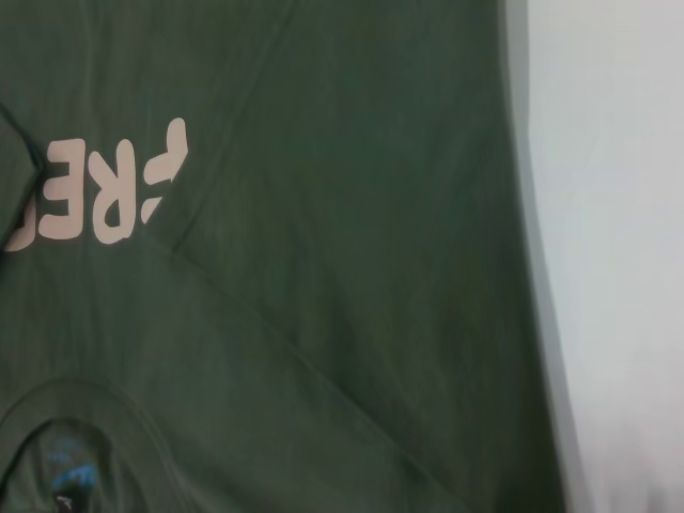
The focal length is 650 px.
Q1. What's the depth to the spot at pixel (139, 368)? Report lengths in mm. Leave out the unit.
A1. 314

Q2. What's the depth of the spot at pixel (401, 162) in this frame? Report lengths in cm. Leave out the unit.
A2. 24.4

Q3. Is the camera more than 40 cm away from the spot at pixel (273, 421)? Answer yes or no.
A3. no

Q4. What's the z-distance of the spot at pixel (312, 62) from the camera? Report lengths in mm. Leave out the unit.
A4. 268

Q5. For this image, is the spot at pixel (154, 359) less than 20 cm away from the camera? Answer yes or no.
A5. no

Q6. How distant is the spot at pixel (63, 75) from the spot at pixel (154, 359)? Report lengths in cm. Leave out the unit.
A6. 16.7

